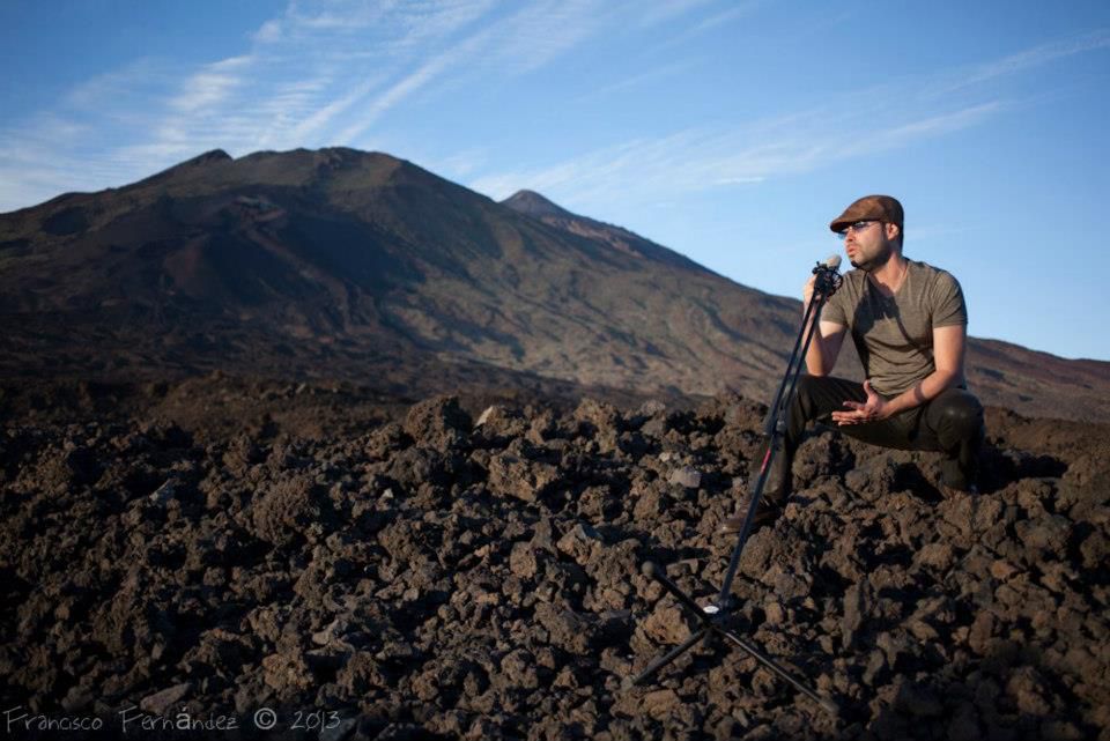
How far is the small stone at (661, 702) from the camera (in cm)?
284.0
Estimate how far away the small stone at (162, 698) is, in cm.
318.2
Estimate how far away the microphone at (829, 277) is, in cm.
313.7
